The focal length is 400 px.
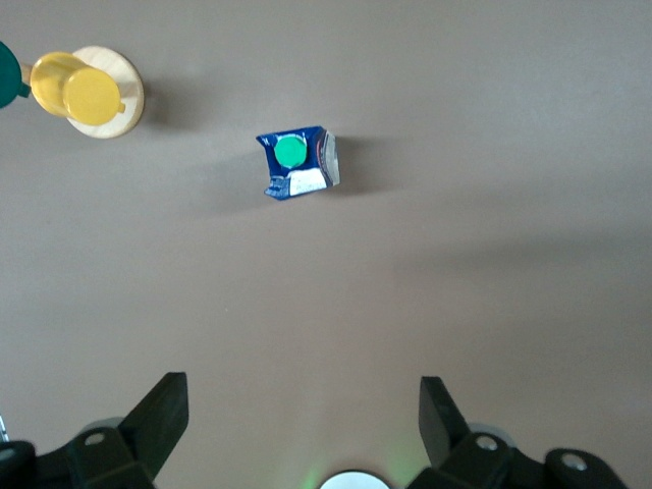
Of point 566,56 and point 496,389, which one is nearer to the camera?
point 566,56

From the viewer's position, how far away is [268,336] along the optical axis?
0.664 metres

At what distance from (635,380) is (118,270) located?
870 millimetres

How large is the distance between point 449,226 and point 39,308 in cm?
70.6

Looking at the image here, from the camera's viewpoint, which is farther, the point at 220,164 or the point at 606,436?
the point at 606,436

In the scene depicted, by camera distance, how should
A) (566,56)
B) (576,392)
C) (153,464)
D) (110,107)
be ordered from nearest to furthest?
1. (153,464)
2. (110,107)
3. (566,56)
4. (576,392)

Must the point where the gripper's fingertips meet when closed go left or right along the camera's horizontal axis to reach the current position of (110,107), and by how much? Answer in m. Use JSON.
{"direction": "left", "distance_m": 0.253}

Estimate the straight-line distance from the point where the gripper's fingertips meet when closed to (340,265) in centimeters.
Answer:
46.8

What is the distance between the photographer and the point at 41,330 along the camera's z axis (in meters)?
0.688

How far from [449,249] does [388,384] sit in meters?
0.251

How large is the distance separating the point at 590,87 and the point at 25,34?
827 millimetres

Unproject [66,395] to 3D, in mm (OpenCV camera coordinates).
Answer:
(-478, 267, 712)

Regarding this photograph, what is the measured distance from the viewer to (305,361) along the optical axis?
26.33 inches

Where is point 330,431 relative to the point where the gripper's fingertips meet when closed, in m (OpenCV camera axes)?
(0.013, 0.260, 0.529)

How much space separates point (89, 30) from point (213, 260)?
1.267ft

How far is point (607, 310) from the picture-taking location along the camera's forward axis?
0.618 metres

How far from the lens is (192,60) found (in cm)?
58.0

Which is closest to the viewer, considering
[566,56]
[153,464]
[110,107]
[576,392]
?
[153,464]

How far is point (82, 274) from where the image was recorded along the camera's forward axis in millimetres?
662

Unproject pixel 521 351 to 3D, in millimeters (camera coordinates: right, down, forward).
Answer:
(313, 168, 641)

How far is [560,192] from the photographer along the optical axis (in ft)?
1.921

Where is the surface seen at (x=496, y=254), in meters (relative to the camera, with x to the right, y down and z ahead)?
(0.260, 0.008, 0.611)

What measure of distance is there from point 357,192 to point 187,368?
16.56 inches

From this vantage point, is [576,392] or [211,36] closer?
[211,36]

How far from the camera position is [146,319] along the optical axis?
0.671m

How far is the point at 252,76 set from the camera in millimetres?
580

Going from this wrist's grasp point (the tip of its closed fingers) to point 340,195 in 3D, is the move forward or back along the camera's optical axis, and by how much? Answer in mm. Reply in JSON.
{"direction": "forward", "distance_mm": 443}
